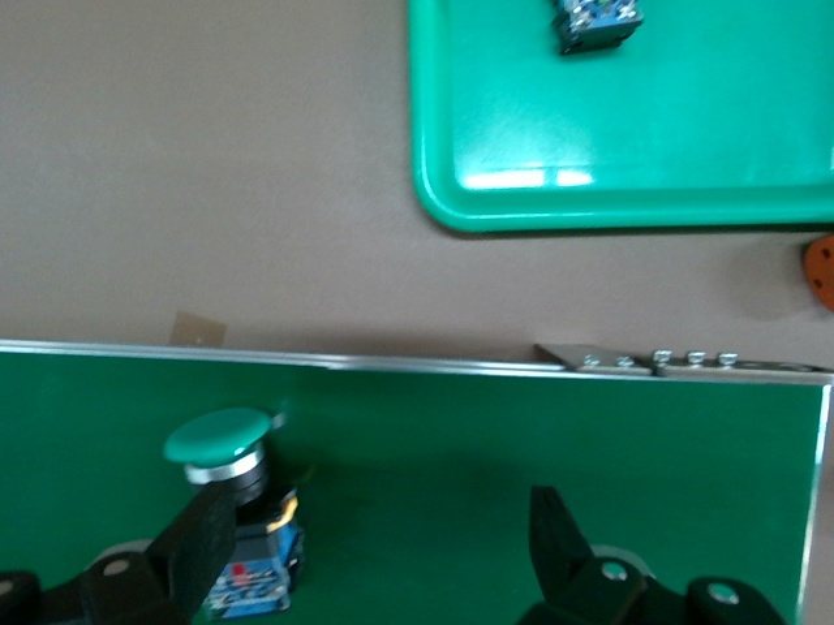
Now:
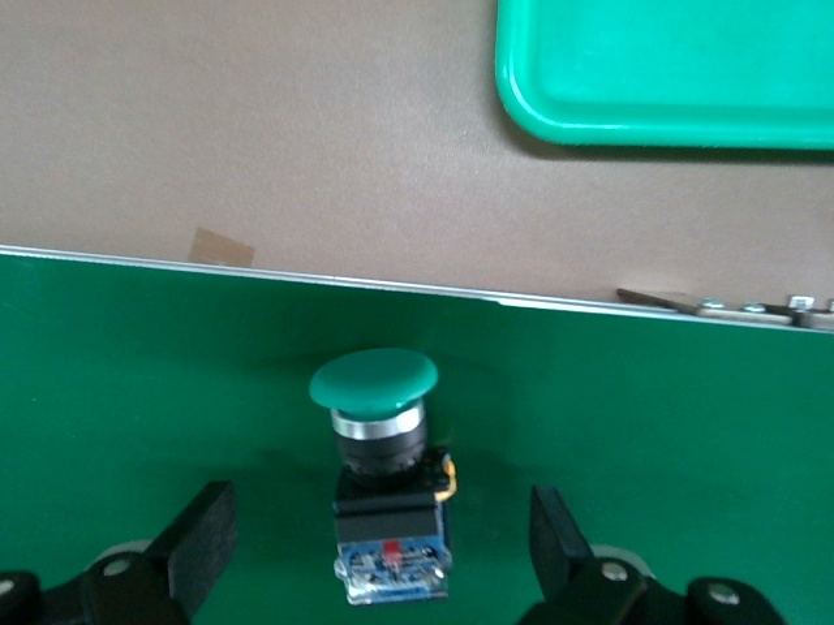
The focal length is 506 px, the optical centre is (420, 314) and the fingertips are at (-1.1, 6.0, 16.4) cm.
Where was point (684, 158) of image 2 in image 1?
[580, 234]
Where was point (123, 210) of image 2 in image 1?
[115, 298]
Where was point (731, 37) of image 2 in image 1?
[608, 136]
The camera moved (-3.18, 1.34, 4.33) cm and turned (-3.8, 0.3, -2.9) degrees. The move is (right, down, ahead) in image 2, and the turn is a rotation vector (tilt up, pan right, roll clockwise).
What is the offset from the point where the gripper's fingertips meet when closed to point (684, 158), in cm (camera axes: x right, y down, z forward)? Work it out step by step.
In image 1: (580, 234)
Lens distortion: small
Corrected for the turn = (580, 234) rotated by (3.8, -0.3, 2.9) degrees = (584, 208)
Shift in x = 584 - 684 = -100 px
Pixels from centre = 584 - 420 = 164 px
Depth = (focal length * move right - pixels from centre * move ahead) / shift = (506 * (-3.18) - 164 * 4.33) / (-100) = (-1609.08 - 710.12) / (-100) = -2319.2 / (-100) = 23.2 cm
Right of the camera ≈ 12.3 cm
Down from the camera ≈ -7.3 cm
Offset = (right, down, depth) - fingertips = (12.3, -7.3, 23.2) - (-1.1, 6.0, 16.4) = (13.4, -13.3, 6.8) cm
Would closing now pinch that exact spot? no
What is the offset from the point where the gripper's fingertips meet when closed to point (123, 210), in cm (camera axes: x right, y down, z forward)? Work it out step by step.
In image 1: (115, 298)
Lens distortion: small
Corrected for the turn = (115, 298) rotated by (3.8, -0.3, 2.9) degrees = (112, 249)
Shift in y = 249 - 210 = 39 px
Pixels from centre = 249 - 314 = -65 px
Depth = (focal length * move down - pixels from centre * move ahead) / shift = (506 * 1.34 - (-65) * 4.33) / 39 = (678.04 - (-281.45)) / 39 = 959.49 / 39 = 24.6 cm
Right of the camera ≈ -14.6 cm
Down from the camera ≈ -5.1 cm
Offset = (right, down, depth) - fingertips = (-14.6, -5.1, 24.6) - (-1.1, 6.0, 16.4) = (-13.5, -11.1, 8.2) cm
Would closing now pinch that exact spot? no
